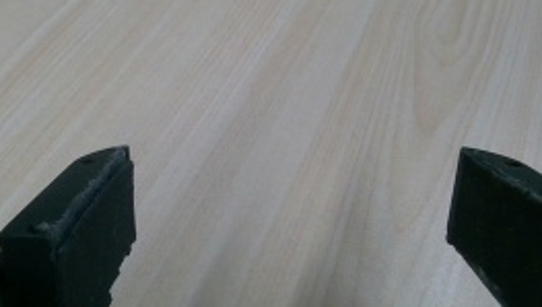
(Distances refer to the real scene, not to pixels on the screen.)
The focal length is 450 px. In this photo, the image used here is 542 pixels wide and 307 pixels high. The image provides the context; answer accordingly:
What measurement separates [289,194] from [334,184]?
0.65 inches

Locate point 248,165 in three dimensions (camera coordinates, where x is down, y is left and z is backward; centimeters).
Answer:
(0.4, 0.8, -15.6)

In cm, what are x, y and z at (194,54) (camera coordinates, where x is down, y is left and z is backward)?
(-4.1, 3.1, -18.2)

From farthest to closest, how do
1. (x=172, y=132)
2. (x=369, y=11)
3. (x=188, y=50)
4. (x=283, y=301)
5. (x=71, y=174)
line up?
(x=369, y=11) > (x=188, y=50) > (x=172, y=132) > (x=283, y=301) > (x=71, y=174)

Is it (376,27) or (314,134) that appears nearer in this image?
(314,134)

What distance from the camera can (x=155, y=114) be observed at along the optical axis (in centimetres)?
16.5

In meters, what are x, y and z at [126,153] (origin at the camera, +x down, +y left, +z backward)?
(0.000, 0.030, -0.092)

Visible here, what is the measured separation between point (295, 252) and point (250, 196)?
0.02 metres

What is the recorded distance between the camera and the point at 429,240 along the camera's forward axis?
0.15m

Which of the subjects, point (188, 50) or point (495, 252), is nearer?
point (495, 252)

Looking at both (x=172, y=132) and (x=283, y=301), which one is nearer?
(x=283, y=301)

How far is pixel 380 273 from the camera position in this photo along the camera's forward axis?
0.460 feet

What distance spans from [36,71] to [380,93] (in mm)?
136

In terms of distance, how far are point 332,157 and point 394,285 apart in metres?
0.05

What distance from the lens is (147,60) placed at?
17.8cm

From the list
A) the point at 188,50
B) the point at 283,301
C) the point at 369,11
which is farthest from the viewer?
the point at 369,11

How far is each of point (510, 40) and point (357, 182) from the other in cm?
10.6

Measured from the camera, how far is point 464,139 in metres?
0.17

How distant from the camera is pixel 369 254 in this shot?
0.14 meters

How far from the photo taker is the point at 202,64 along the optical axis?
17.9 cm

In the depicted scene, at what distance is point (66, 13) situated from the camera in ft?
0.62

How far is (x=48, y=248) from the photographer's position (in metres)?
0.06

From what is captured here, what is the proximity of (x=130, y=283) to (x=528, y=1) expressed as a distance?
0.21 metres
